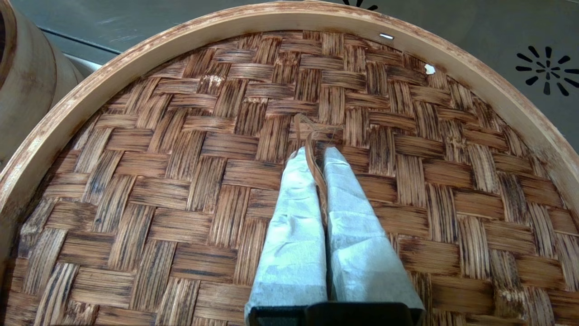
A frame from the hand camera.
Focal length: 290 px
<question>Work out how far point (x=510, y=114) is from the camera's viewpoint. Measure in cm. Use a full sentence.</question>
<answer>The z-distance from the camera to point (x=510, y=114) is 14.4 centimetres.</answer>
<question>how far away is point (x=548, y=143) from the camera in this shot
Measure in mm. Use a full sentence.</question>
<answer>Point (x=548, y=143) sits 135 millimetres from the camera.</answer>
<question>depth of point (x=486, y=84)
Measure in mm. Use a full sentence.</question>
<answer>The z-distance from the camera to point (x=486, y=84) is 147 millimetres.</answer>
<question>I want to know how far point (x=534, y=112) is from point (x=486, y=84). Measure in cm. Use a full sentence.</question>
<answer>The Euclidean distance from point (x=534, y=112) to point (x=486, y=84) measures 2.5 centimetres.</answer>
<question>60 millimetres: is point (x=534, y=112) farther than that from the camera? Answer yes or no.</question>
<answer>Yes.</answer>
